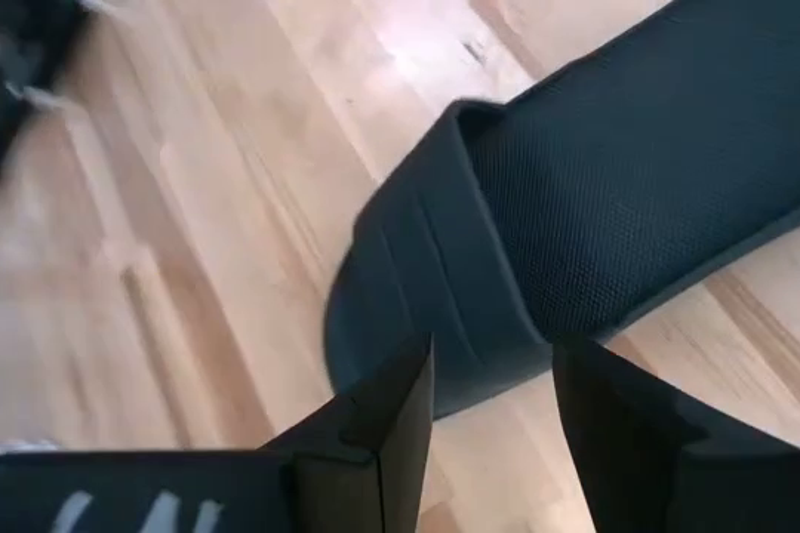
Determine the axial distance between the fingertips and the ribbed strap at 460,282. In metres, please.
0.038 m more.
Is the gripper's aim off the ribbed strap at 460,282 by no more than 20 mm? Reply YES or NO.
YES
